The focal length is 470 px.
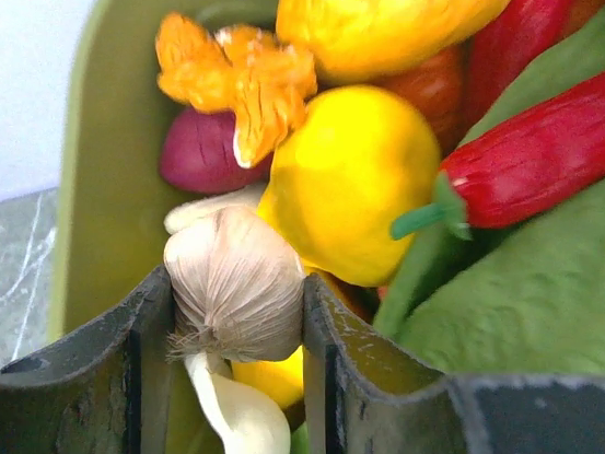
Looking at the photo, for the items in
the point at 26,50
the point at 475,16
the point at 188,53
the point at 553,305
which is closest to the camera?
the point at 553,305

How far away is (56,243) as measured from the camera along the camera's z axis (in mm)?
161

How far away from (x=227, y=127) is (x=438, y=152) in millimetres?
82

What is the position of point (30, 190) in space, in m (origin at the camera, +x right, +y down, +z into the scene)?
(-0.256, -0.034, 0.422)

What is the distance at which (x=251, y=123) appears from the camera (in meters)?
0.16

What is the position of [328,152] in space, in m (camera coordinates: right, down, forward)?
(0.009, -0.026, 0.163)

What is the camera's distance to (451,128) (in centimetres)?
19.9

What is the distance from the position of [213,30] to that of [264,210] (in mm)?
87

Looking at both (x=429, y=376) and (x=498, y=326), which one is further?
(x=498, y=326)

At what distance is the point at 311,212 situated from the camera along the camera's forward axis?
0.550 feet

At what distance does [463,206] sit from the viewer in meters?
0.14

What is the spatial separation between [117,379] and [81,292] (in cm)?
10.0

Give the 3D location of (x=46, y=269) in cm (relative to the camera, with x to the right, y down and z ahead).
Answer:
(-22.3, 3.7, 39.3)

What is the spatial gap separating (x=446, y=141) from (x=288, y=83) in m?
0.07

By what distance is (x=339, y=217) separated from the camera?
165 millimetres

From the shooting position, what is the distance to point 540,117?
5.66 inches

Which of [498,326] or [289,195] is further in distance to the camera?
[289,195]

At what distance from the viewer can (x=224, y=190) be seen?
0.677 feet

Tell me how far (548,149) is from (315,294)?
3.15 inches

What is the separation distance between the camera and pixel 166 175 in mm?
204

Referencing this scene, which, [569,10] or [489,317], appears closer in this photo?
[489,317]

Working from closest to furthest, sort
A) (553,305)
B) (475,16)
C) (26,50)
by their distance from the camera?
(553,305), (475,16), (26,50)

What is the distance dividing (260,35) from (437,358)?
0.456ft
